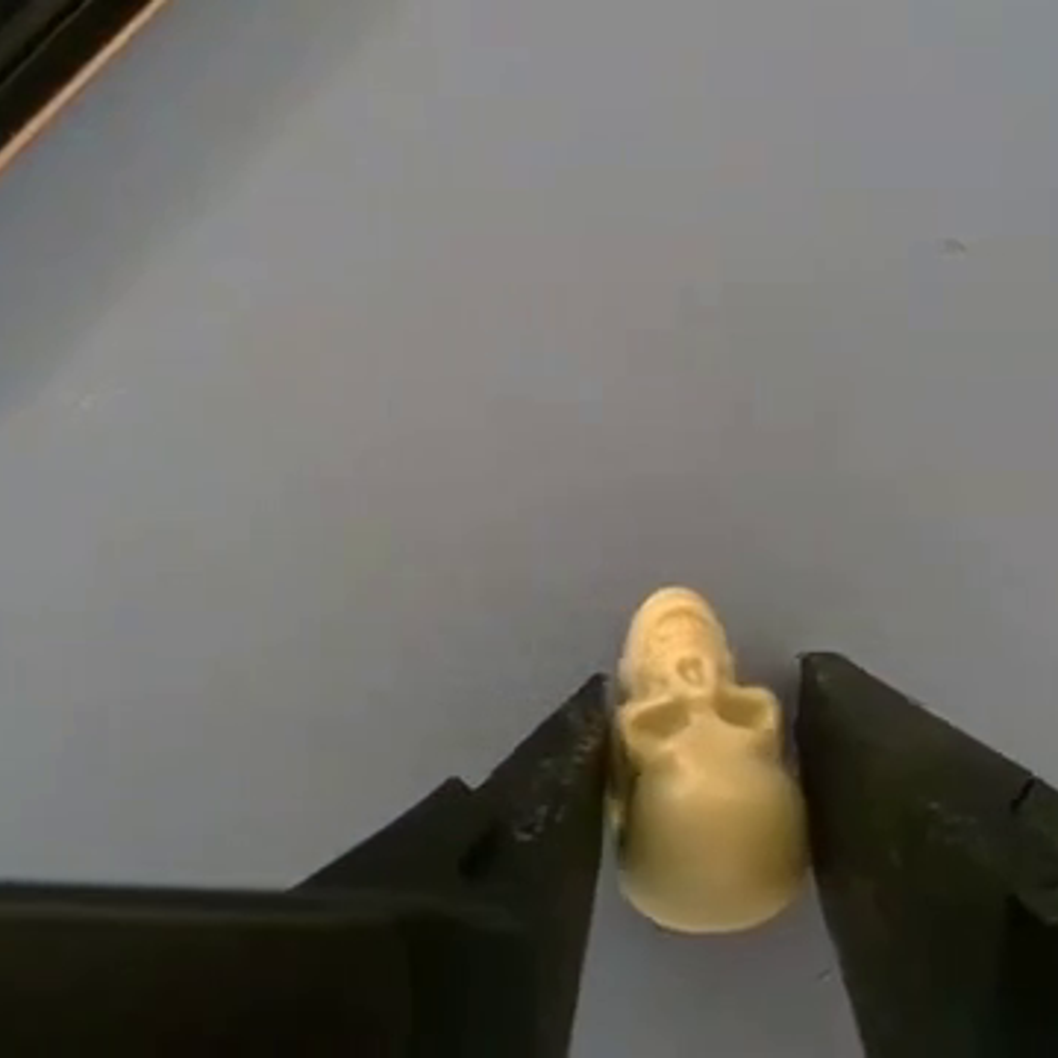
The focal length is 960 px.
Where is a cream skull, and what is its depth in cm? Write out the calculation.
Pixel: (689, 762)
Edge pixels: (615, 759), (792, 759)
Size in the image = 792 - 615 = 177 px
Actual size ~ 1.7 cm
Distance = focal length * actual size / size in the image = 960 * 1.7 / 177 = 9.2 cm
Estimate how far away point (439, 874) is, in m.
0.060
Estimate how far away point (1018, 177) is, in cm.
12.0
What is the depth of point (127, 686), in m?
0.104
